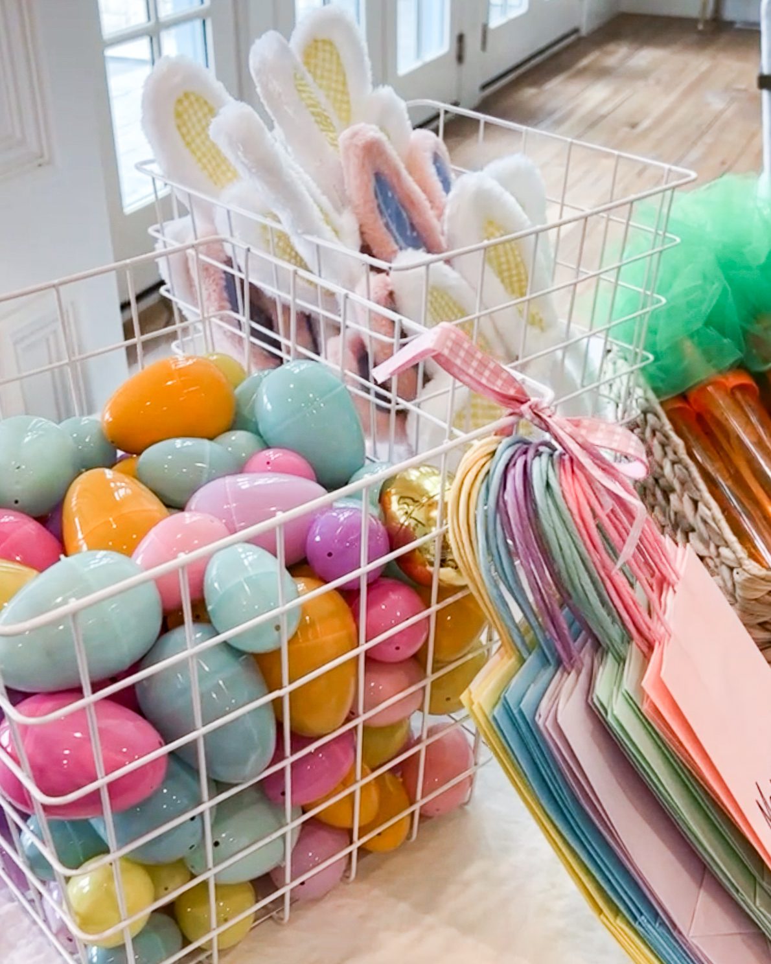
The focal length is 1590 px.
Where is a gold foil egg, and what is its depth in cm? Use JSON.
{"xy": [419, 523], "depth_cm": 81.5}
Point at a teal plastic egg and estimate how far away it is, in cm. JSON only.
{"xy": [216, 703], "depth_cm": 74.1}
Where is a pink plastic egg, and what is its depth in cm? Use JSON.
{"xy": [261, 507], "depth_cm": 80.2}
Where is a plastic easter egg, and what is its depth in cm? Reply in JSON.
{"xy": [312, 655], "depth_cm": 76.9}
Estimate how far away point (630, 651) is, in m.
0.732
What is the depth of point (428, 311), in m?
0.991
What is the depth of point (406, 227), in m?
1.043
